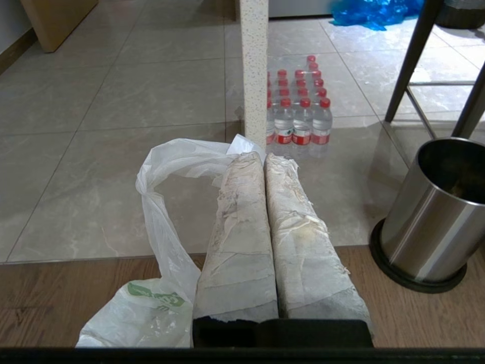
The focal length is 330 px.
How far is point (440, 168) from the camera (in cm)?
74.9
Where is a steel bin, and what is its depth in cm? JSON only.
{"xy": [445, 213], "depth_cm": 62.7}
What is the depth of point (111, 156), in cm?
119.6
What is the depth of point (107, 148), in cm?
123.3
